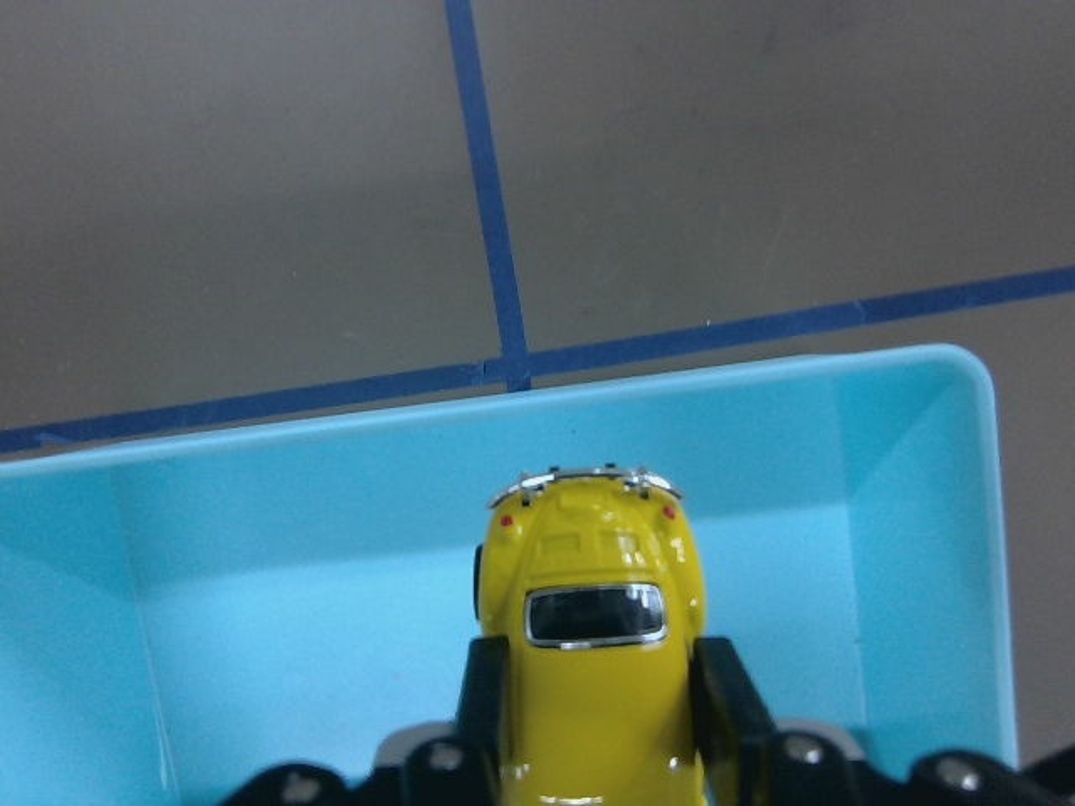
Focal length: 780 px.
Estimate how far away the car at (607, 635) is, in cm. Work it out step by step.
Actual span ≈ 4.5 cm
Opposite edges: (482, 635), (701, 635)
Span in the image = 701 − 482 = 219 px
Distance from the camera = focal length × actual span / span in the image = 780 × 4.5 / 219 = 16.0 cm
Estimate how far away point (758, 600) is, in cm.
31.4
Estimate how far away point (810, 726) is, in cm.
12.2
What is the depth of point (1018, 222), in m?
0.293
